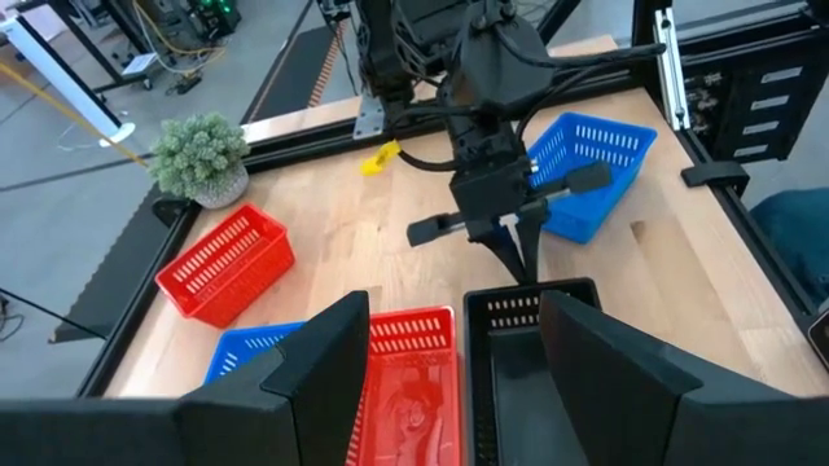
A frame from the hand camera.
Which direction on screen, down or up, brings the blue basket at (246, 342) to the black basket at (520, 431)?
Down.
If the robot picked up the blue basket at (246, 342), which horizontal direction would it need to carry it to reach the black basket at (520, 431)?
Right.
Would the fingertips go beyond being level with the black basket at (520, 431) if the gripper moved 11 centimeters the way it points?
No.
